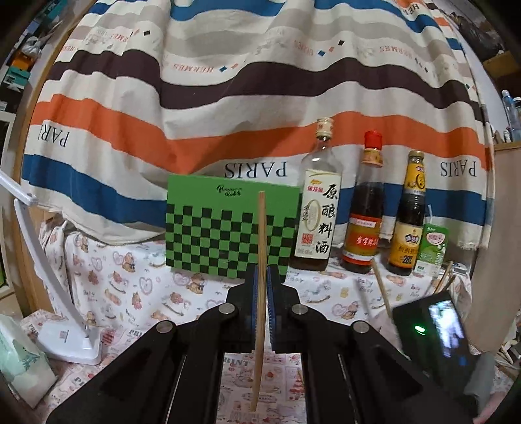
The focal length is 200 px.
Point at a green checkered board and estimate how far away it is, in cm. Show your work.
Position in the image: (228, 228)
Edge pixels: (225, 277), (236, 179)
Size in the image = √((236 − 225)² + (277 − 179)²) = 99 px
Actual size ≈ 13.2 cm
Distance from the camera = focal length × actual size / size in the image = 200 × 13.2 / 99 = 26.7 cm
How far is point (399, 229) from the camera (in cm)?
31.8
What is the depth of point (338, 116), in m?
0.316
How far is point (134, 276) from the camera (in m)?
0.294
